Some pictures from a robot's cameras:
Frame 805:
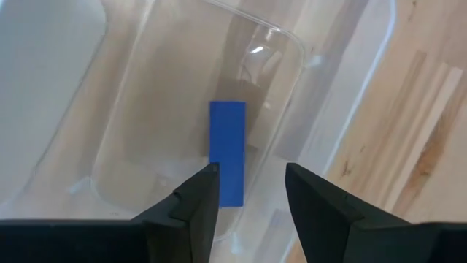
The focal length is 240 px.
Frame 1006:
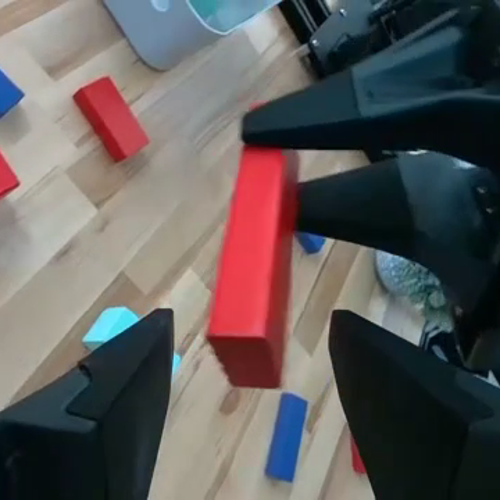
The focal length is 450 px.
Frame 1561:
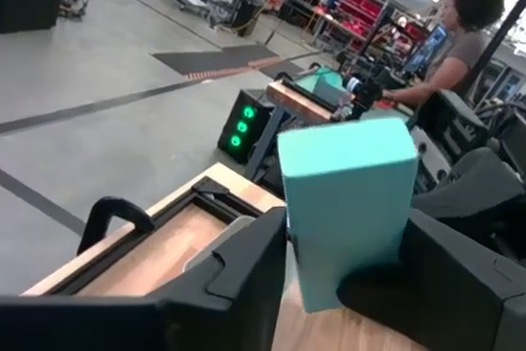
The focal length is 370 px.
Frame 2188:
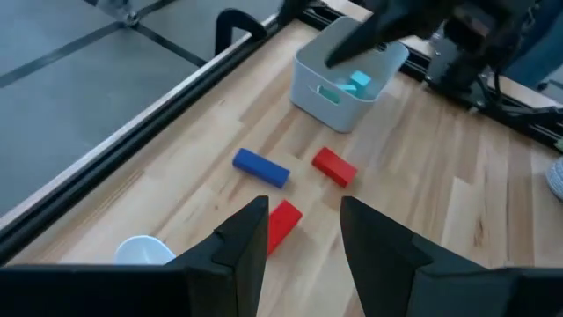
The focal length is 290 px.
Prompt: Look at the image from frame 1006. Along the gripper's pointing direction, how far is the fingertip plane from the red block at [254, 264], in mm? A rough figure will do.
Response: The red block at [254, 264]: 13 mm.

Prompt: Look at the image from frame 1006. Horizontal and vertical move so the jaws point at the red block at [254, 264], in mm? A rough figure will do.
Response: Jog 1 mm to the left and 13 mm up.

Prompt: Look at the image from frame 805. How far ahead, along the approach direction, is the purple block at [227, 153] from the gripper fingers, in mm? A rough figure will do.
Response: 54 mm more.

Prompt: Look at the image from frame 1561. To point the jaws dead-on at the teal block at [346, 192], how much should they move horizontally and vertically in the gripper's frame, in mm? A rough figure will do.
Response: Shift it 3 mm to the left and 20 mm up.

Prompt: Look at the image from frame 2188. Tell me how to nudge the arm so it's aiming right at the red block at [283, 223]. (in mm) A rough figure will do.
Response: 11 mm to the left and 123 mm down, roughly.

